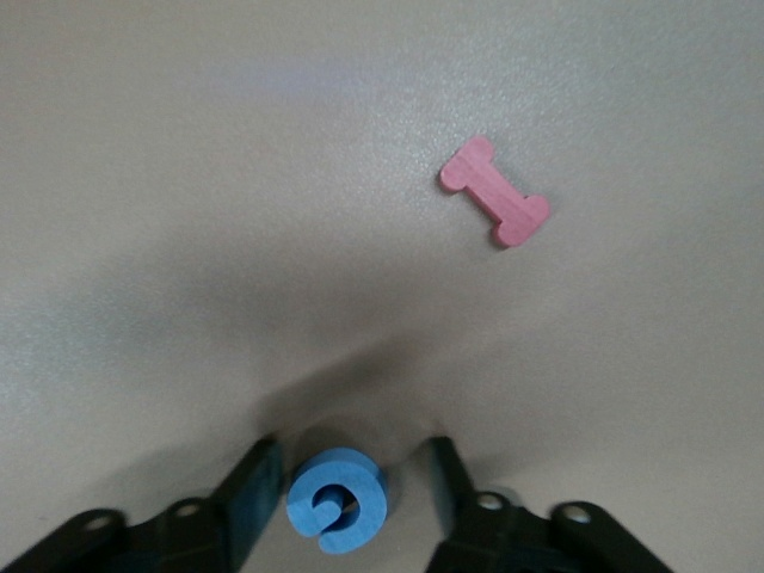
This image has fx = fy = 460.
From this photo, how wide is the round blue letter at (337, 498)? Answer in centimeters. No need to be exact. Digits only.
Answer:
3
Estimate the camera's range to the round blue letter at (337, 498). Answer in centimeters. No need to be exact. Digits only.
Answer:
14
How far is the round blue letter at (337, 498) located from the pink bar-shaped letter at (494, 207)? Answer in centimeters. No need to be exact. Digits only.
Answer:
10
